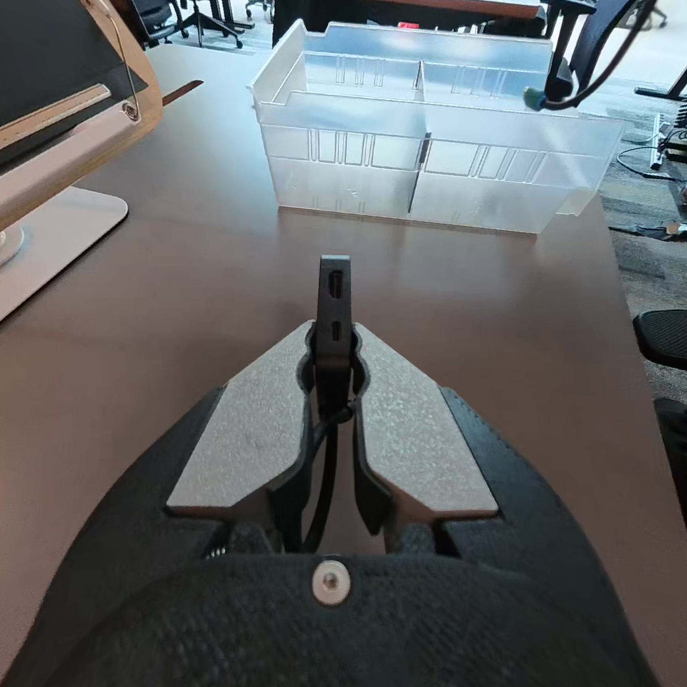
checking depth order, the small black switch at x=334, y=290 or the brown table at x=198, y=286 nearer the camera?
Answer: Of the small black switch at x=334, y=290 and the brown table at x=198, y=286, the one in front from the camera's view is the small black switch.
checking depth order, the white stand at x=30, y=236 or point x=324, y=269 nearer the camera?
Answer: Of the white stand at x=30, y=236 and point x=324, y=269, the one in front from the camera's view is point x=324, y=269.
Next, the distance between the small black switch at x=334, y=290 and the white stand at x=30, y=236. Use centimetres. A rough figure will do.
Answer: The real-world distance between the small black switch at x=334, y=290 and the white stand at x=30, y=236 is approximately 32 cm.
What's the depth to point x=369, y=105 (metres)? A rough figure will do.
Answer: The depth of point x=369, y=105 is 0.25 m.
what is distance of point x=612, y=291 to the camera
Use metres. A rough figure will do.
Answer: Point x=612, y=291 appears at a camera distance of 0.29 m.
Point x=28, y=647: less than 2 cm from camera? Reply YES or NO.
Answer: NO
